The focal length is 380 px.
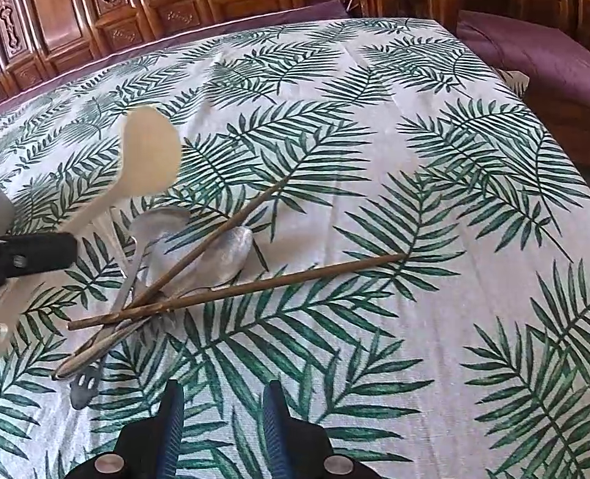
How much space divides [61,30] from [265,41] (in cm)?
110.6

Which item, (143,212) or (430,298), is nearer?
(430,298)

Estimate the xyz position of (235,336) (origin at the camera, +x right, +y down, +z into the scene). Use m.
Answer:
(-0.032, 0.052, 0.195)

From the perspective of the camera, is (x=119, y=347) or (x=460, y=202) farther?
(x=460, y=202)

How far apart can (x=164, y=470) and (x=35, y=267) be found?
0.12 metres

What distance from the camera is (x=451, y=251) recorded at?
0.22 meters

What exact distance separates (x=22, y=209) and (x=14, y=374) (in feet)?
0.69

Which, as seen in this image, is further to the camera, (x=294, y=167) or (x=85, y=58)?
(x=85, y=58)

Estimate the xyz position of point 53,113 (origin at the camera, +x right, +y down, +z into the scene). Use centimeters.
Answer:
(-38.4, -23.0, 51.0)

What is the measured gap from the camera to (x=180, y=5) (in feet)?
3.49

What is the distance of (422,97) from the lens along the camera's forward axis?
34.9cm

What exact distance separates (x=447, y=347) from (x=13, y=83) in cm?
175.9

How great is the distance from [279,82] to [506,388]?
1.216 ft

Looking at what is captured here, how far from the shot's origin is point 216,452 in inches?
5.99

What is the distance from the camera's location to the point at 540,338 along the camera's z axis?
17.2 cm

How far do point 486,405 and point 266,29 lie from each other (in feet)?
2.03

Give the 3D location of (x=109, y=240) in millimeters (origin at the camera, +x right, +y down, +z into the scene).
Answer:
(-140, -2, 262)

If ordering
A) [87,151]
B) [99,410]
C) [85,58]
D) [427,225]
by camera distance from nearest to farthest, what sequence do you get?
[99,410]
[427,225]
[87,151]
[85,58]

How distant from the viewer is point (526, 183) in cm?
25.4

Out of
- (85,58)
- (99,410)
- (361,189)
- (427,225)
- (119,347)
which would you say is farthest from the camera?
(85,58)

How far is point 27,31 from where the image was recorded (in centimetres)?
106.0

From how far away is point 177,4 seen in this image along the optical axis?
106.0cm

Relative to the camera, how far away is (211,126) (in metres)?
0.35
